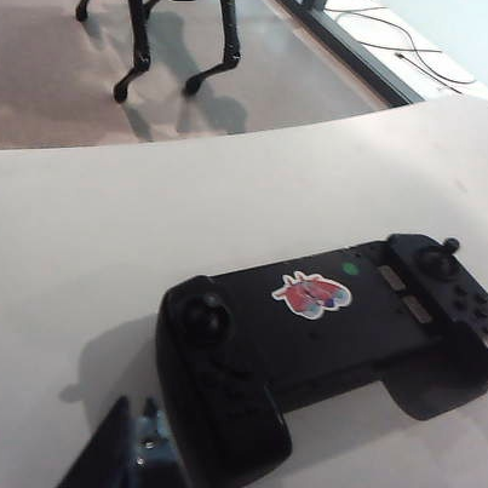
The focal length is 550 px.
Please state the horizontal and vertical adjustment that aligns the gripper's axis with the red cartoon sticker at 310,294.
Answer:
It's 8.7 centimeters right and 14.8 centimeters down.
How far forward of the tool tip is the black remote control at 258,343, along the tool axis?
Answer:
It's 17.1 centimeters.
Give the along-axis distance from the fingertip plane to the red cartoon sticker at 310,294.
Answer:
Looks like 21.8 centimeters.
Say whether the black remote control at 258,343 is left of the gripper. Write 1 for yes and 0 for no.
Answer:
0
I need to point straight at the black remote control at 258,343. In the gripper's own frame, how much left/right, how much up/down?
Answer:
Go 4.9 centimeters right and 14.5 centimeters down.
